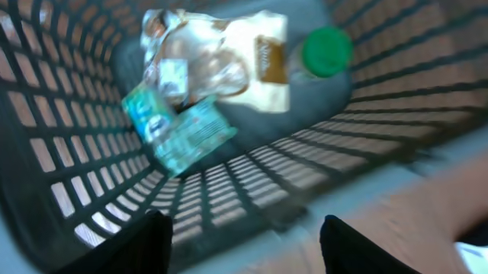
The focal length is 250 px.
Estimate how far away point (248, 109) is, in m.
0.401
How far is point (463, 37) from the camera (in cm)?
24.6
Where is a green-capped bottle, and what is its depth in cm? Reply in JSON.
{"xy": [326, 49], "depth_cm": 33.4}
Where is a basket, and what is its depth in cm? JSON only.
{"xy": [68, 152], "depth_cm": 19.9}
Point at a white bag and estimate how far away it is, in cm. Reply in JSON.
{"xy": [229, 56], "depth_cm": 36.6}
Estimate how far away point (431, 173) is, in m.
0.169
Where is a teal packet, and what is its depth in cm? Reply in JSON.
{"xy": [180, 130], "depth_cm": 36.8}
